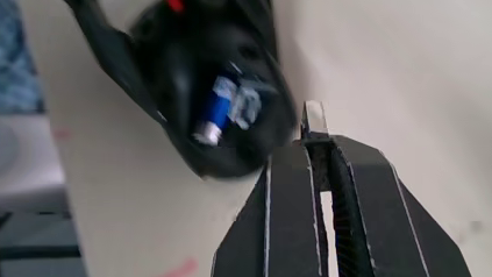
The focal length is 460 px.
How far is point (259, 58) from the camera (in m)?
0.205
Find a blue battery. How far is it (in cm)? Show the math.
Location: (212, 125)
Endpoints: (205, 143), (230, 79)
Size in the image = √((230 − 205)² + (143 − 79)²) = 69 px
Real size ≈ 3.0 cm
Depth = focal length × real size ÷ size in the image = 460 × 3.0 ÷ 69 = 20.0 cm
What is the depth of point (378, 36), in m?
0.223
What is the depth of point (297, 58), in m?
0.228
